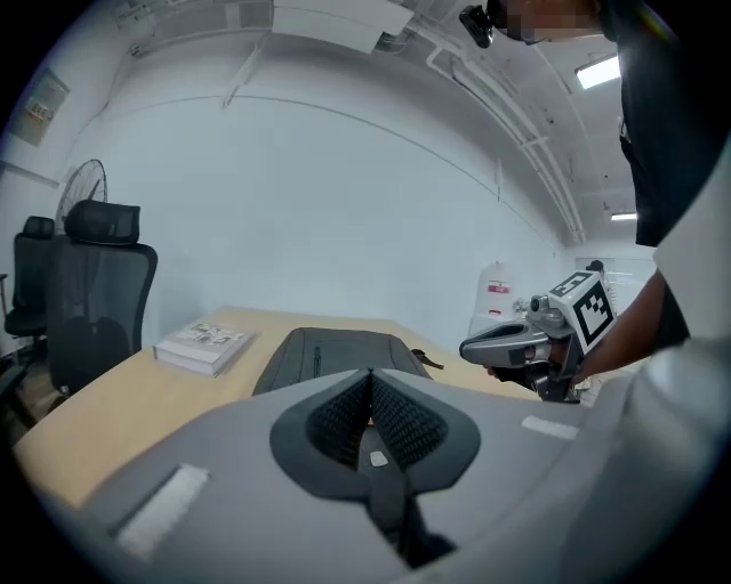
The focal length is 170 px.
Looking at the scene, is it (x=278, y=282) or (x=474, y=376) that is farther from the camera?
(x=278, y=282)

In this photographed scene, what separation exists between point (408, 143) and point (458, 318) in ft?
4.691

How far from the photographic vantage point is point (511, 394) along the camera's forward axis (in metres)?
0.334

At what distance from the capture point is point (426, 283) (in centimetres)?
117.4

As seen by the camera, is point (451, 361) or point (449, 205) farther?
point (449, 205)

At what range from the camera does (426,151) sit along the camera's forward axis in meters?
1.053

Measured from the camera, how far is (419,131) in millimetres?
1014

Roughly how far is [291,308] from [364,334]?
1.958 ft

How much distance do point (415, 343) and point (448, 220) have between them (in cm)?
98.5

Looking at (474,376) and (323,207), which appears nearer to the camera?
(474,376)

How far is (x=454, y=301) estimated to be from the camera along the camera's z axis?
4.252ft

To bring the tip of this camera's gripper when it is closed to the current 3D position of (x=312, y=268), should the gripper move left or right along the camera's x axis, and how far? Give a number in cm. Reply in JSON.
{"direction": "left", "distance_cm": 30.4}

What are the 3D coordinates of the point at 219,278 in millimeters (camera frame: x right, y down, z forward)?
(-760, -49, 727)

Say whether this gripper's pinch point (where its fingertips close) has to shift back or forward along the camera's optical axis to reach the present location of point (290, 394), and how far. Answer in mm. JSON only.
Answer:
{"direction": "back", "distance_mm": 36}

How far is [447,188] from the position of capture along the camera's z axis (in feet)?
3.777

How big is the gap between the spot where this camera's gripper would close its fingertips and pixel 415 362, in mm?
317

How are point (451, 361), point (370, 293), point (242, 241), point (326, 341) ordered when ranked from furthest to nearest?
point (370, 293) → point (242, 241) → point (451, 361) → point (326, 341)

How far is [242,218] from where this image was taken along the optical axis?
2.408 feet

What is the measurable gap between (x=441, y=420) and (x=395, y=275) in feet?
3.436

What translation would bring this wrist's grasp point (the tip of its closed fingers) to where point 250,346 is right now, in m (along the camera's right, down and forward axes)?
(-0.335, 0.110, 0.305)

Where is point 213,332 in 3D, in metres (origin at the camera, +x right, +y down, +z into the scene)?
(-0.417, 0.120, 0.365)

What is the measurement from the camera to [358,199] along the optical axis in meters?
0.934

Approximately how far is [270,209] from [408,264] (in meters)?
0.877

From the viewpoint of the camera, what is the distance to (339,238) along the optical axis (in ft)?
3.053

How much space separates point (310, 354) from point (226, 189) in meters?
0.962

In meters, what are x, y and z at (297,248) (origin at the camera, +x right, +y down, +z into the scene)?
(-0.368, -0.214, 0.858)

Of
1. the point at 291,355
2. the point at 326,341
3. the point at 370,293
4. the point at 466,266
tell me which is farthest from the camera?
the point at 466,266
